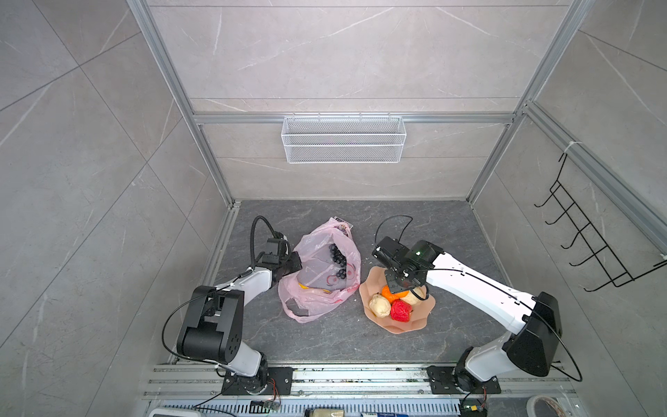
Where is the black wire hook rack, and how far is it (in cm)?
(618, 274), 59.4 cm
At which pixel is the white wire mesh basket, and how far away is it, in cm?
(301, 145), 95.5 cm
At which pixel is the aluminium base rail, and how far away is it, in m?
(542, 390), 0.746 m
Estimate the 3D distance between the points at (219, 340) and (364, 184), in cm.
91.2
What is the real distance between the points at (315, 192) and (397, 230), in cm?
43.4
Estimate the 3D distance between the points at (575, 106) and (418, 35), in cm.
49.9
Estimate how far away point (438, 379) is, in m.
0.747
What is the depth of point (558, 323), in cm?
45.1
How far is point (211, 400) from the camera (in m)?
0.614
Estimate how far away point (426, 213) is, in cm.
118.9
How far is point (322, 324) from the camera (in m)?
0.860
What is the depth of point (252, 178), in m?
1.169
